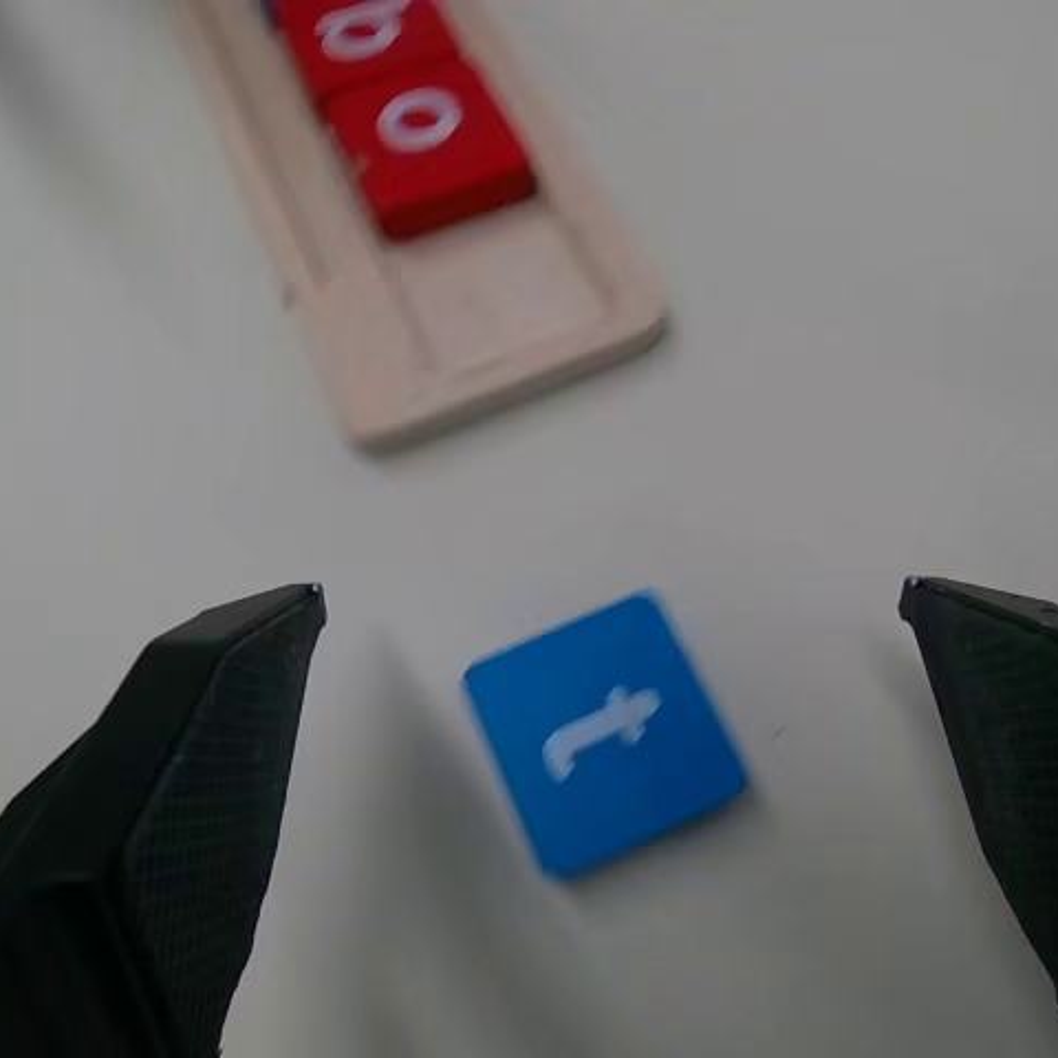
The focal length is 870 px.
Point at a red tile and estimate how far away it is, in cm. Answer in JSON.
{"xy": [437, 159], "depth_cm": 14.8}
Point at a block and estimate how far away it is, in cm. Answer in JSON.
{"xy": [602, 728], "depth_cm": 10.6}
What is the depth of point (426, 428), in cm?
13.6
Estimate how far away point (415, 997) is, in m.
0.10
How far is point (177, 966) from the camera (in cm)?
6.3
